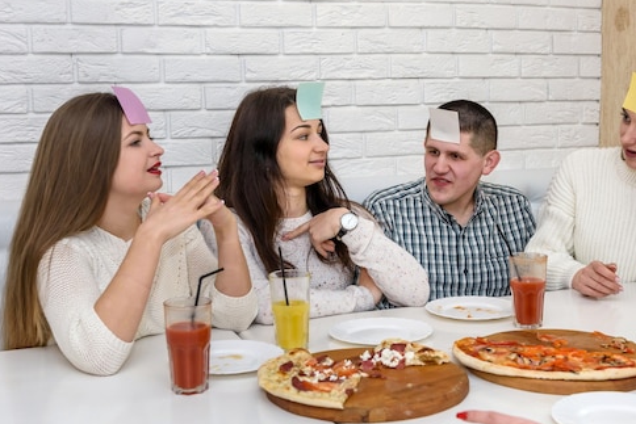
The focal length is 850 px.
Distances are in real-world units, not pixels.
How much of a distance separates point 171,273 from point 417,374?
75 cm

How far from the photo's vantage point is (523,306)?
1779 mm

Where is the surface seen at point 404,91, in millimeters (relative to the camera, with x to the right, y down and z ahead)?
(306, -430, 2993)

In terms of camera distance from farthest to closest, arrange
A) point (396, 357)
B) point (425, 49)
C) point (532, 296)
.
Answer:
point (425, 49), point (532, 296), point (396, 357)

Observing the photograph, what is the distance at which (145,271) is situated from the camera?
5.37 ft

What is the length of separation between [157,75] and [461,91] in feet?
3.66

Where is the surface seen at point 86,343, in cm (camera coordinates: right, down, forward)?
(-42, 24, 156)

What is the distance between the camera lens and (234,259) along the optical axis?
6.27 feet

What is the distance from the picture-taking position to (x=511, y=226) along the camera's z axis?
270cm

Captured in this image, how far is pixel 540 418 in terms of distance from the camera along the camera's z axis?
1.31 m

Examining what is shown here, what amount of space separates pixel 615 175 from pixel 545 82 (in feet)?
2.65

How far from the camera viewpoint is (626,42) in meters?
3.19

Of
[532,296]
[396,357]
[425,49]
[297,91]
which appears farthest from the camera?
[425,49]

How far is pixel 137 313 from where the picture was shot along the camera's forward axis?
162 centimetres

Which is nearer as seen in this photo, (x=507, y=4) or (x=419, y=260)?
(x=419, y=260)

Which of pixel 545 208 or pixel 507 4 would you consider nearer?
pixel 545 208

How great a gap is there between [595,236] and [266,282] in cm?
105

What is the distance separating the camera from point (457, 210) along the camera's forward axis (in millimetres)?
2635

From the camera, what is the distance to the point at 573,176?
2.58m

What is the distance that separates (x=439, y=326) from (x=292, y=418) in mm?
616

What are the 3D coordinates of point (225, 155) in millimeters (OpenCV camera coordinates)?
(-268, -164, 2458)

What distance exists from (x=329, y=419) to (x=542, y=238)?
140cm

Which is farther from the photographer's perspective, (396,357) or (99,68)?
(99,68)
